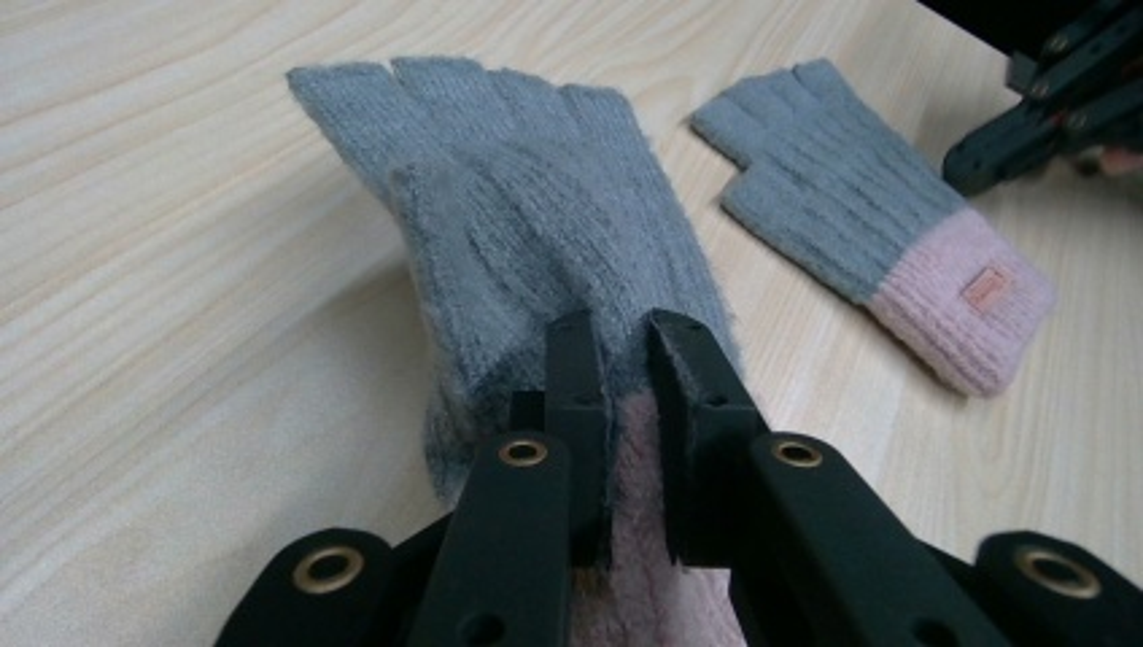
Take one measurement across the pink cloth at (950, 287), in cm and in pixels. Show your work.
Physical size ≈ 5.3 cm
Endpoints: (909, 249), (1021, 354)
Size in the image = √((1021 - 909)² + (354 - 249)²) = 154 px
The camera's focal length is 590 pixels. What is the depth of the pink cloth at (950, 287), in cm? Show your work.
Distance = focal length × physical size / size in the image = 590 × 5.3 / 154 = 20.3 cm
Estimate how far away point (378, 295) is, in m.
0.166
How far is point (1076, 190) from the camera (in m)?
0.308
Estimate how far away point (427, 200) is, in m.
0.118
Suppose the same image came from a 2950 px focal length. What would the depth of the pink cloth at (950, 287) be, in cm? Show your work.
Distance = focal length × physical size / size in the image = 2950 × 5.3 / 154 = 101.5 cm
